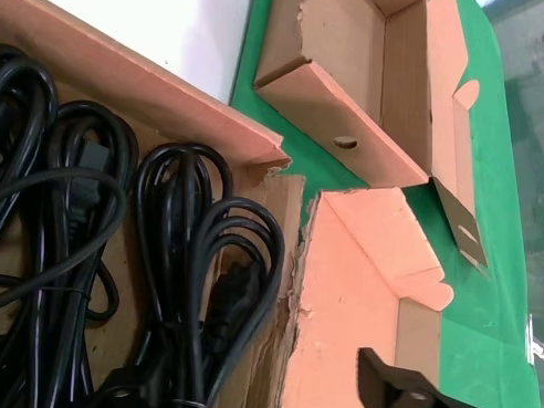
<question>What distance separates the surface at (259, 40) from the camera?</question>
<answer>33.9 centimeters</answer>
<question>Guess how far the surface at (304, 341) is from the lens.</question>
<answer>25.0 centimeters</answer>
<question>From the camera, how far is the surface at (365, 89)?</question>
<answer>44.6 centimeters</answer>
